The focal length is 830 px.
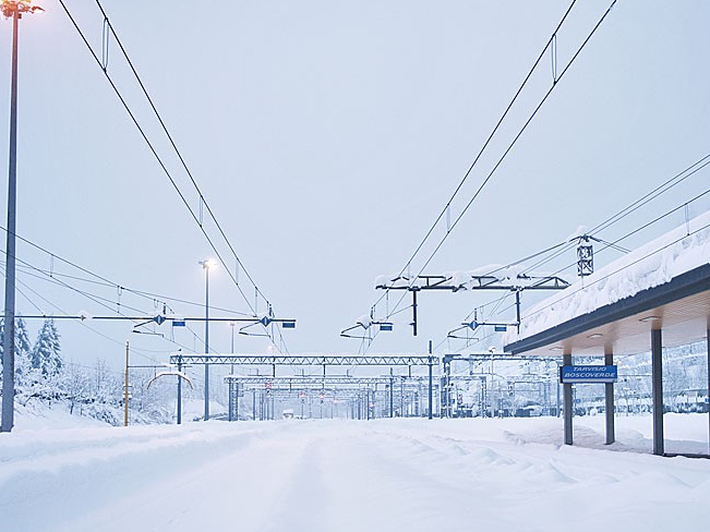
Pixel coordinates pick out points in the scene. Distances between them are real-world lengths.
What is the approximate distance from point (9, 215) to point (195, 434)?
1128cm

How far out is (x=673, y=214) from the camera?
19.1m

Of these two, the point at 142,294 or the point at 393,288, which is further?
the point at 142,294

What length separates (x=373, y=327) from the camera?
171 ft

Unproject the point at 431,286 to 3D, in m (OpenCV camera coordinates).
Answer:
(2.94, 0.78, 31.91)

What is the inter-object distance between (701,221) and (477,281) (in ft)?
49.2

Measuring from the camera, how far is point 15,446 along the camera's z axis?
14439 millimetres

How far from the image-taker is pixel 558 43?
14510mm

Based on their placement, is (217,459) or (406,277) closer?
(217,459)

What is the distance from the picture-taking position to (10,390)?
23.9 m

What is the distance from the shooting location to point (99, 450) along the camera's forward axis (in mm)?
17081

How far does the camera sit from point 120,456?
55.1 ft

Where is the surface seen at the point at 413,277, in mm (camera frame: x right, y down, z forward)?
(2298, 445, 32269)

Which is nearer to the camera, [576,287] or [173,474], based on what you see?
[173,474]

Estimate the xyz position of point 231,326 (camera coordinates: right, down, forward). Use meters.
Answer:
(-9.82, 4.86, 67.97)

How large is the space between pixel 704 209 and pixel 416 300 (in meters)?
14.2

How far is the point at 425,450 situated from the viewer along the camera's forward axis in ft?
75.2

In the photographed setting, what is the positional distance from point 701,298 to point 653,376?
282 inches

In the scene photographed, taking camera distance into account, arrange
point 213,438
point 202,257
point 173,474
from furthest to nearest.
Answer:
point 202,257, point 213,438, point 173,474

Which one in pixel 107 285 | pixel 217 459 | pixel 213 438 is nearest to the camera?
pixel 217 459

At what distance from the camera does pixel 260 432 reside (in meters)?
47.8

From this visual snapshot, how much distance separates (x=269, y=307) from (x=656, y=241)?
107 ft

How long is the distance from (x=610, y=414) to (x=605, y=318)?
10.7 metres
